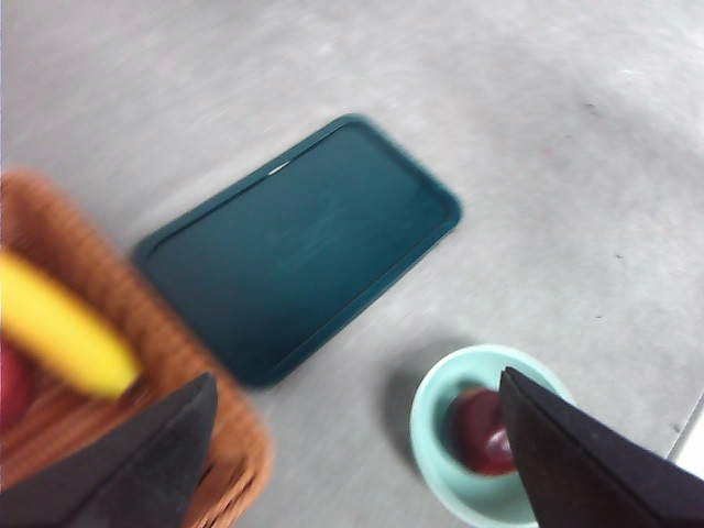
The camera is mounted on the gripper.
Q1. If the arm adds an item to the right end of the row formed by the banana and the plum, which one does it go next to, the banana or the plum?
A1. the plum

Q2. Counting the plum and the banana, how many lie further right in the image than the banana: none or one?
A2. one

